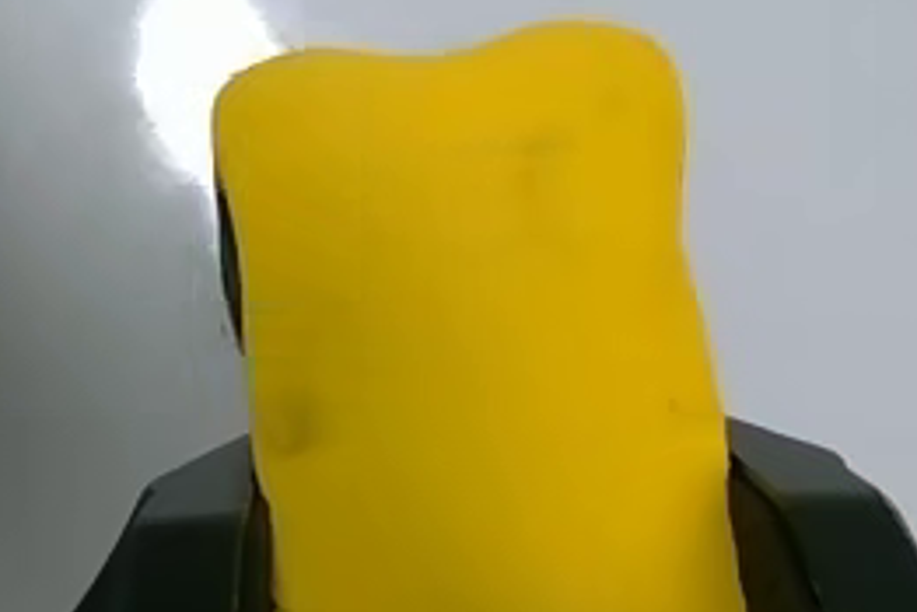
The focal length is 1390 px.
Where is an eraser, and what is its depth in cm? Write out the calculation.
Position in the image: (491, 533)
Edge pixels: (271, 548), (725, 509)
Span in the image = √((725 - 271)² + (548 - 509)²) = 456 px
Actual span ≈ 2.7 cm
Depth = focal length · actual span / span in the image = 1390 · 2.7 / 456 = 8.2 cm
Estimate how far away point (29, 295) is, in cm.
11.6
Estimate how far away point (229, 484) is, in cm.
8.5
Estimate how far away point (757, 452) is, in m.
0.09
